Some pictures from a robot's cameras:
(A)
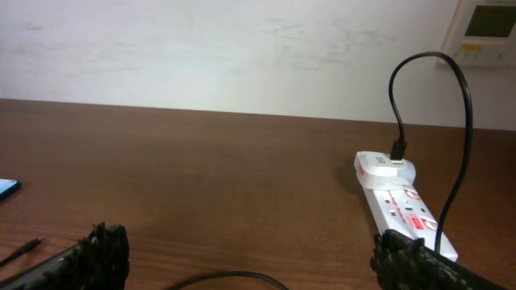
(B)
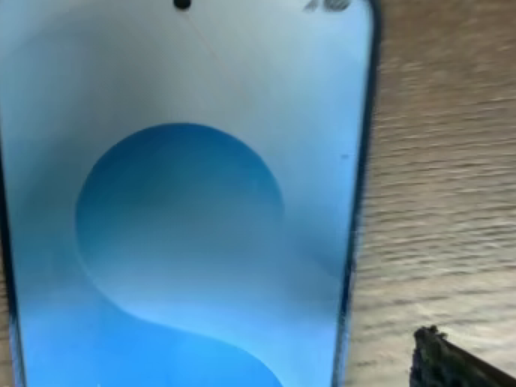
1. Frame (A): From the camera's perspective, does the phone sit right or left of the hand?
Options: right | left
left
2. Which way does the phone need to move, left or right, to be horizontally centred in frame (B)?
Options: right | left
right
